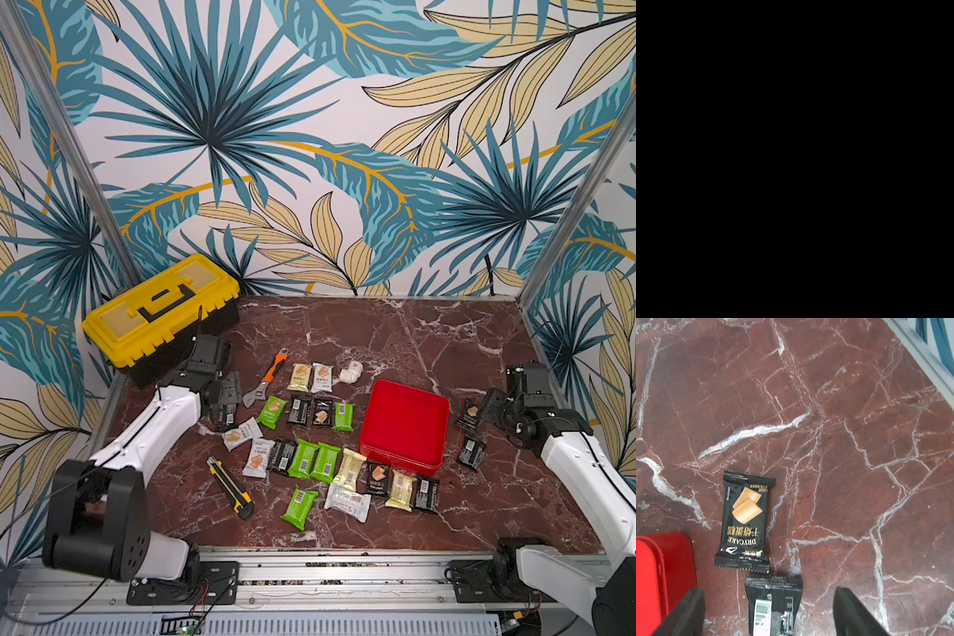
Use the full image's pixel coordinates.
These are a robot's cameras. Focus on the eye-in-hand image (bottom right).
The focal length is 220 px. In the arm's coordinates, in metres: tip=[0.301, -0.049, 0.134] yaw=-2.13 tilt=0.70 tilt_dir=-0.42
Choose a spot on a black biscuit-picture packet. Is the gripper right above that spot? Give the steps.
Black biscuit-picture packet: pixel (744, 522)
Where the gripper would land: (783, 559)
Gap right in the image ~ -0.036 m
Gap up in the image ~ 0.034 m
Image right, in the arm's axes = (cos(yaw), sin(yaw)) = (cos(-2.13), sin(-2.13)) = (-0.531, -0.848)
Image up, in the arm's axes = (-sin(yaw), cos(yaw)) = (0.848, -0.531)
Move = gap right * image right + gap up * image up = -0.036 * (-0.531, -0.848) + 0.034 * (0.848, -0.531) = (0.048, 0.012) m
Target = tip + move = (0.301, -0.049) + (0.048, 0.012) = (0.349, -0.037) m
Distance to move = sqrt(0.048**2 + 0.012**2) = 0.049 m
Lined up (within 0.02 m)? 0.049 >= 0.02, so no
